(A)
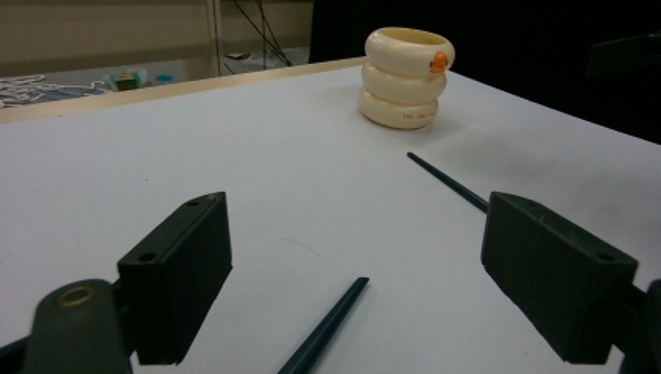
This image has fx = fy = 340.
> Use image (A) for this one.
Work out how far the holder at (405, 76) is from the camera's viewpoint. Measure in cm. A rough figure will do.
37 cm
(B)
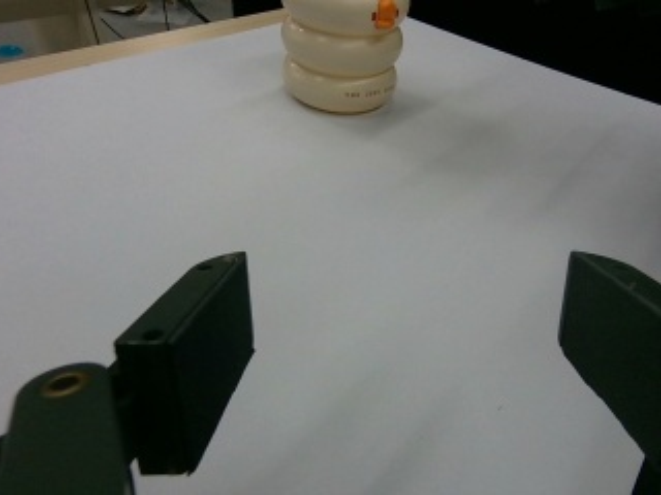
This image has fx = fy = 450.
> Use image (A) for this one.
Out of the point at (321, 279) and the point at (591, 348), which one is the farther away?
the point at (321, 279)
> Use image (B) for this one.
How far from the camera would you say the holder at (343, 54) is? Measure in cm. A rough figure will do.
34 cm
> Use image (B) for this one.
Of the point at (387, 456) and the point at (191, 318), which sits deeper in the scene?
the point at (387, 456)
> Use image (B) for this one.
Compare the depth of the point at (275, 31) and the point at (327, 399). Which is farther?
the point at (275, 31)
